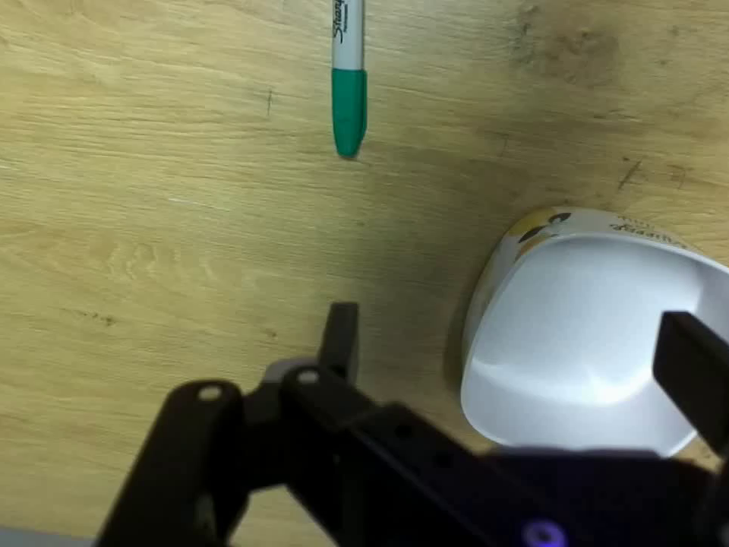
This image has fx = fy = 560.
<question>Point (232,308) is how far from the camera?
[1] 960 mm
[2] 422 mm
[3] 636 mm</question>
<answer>2</answer>
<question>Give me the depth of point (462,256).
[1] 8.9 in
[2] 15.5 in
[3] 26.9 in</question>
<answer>2</answer>
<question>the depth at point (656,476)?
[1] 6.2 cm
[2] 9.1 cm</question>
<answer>2</answer>
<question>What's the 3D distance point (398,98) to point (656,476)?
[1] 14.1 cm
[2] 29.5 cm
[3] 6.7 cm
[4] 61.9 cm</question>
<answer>2</answer>
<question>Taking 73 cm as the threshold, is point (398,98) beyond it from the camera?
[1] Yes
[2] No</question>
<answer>2</answer>
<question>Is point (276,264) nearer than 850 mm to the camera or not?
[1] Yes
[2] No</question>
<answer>1</answer>
